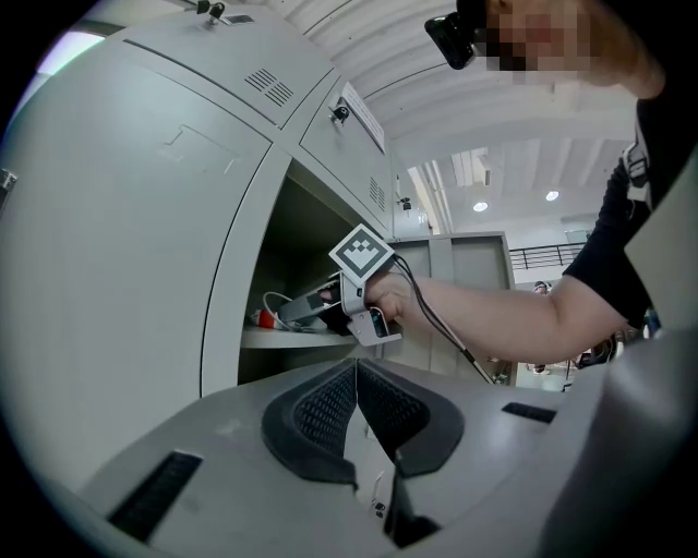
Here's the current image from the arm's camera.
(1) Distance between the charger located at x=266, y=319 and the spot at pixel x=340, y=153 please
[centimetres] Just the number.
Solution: 31.9
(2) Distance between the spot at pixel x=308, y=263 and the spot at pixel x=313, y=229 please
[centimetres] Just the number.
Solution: 20.5
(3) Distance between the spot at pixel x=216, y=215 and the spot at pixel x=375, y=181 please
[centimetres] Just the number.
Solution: 34.6
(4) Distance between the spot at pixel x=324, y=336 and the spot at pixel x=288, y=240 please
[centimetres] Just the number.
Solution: 30.0
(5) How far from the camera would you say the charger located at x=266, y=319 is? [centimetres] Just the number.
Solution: 25.5
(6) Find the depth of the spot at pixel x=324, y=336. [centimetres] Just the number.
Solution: 26.2
